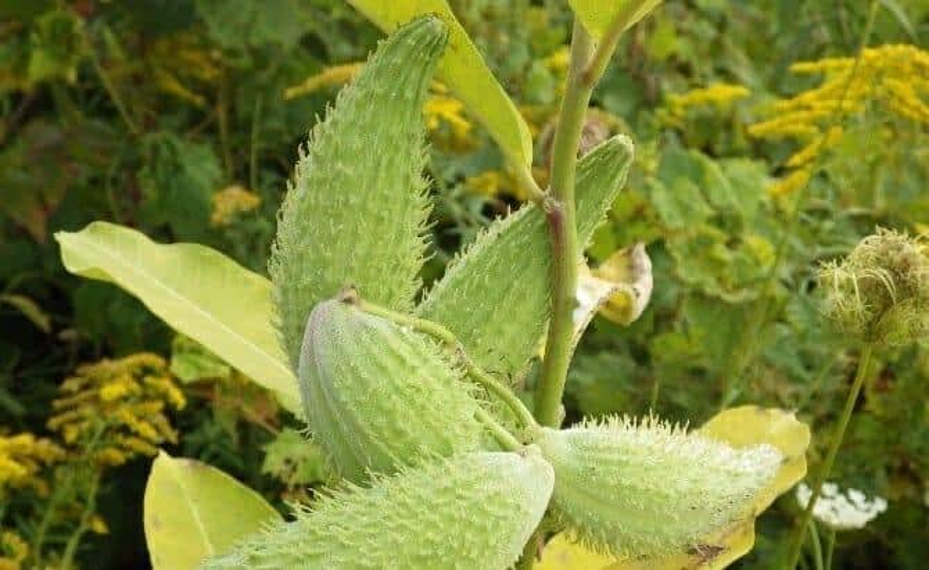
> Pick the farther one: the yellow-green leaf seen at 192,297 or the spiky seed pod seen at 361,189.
The yellow-green leaf.
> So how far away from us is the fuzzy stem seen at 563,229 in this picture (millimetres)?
Around 556 mm.
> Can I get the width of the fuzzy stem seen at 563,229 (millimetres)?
Around 7 mm.
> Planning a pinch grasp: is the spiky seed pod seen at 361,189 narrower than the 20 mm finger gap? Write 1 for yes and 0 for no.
0
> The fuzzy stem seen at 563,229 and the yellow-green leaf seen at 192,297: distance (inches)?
Around 7.0 in.
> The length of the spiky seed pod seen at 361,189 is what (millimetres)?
Around 97 mm.
